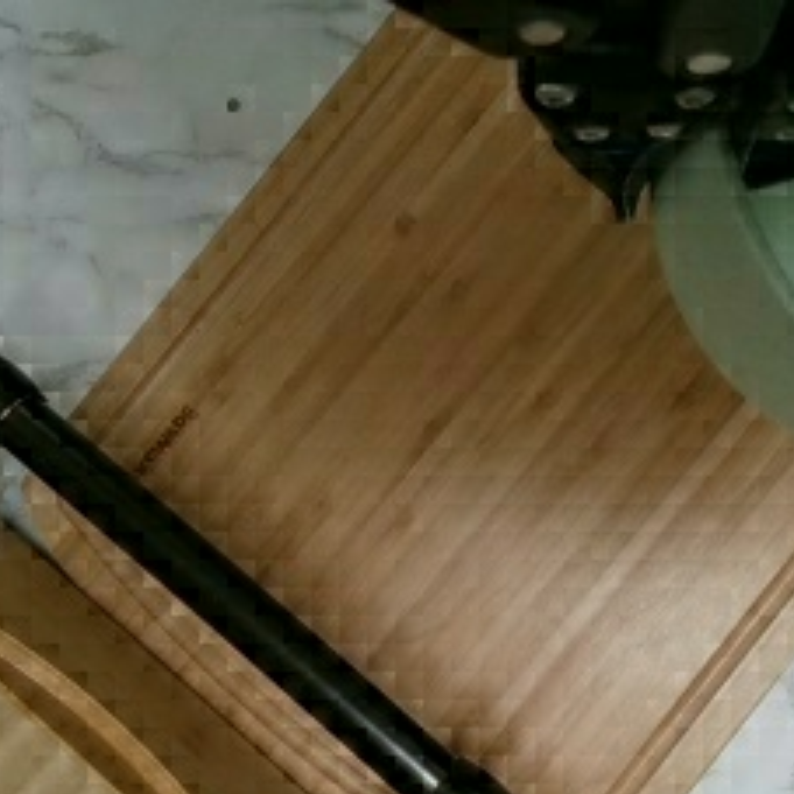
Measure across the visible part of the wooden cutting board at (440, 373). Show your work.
Physical size ~ 30.2 cm
Edge pixels: (245, 205), (783, 668)
Size in the image = sqrt((783 - 245)**2 + (668 - 205)**2) = 710 px
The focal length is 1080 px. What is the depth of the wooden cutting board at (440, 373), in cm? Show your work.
Distance = focal length * physical size / size in the image = 1080 * 30.2 / 710 = 45.9 cm
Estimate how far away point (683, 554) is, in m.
0.44
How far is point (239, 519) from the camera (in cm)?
45.7
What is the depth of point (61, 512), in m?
0.46
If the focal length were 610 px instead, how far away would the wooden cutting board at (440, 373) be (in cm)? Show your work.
Distance = focal length * physical size / size in the image = 610 * 30.2 / 710 = 25.9 cm
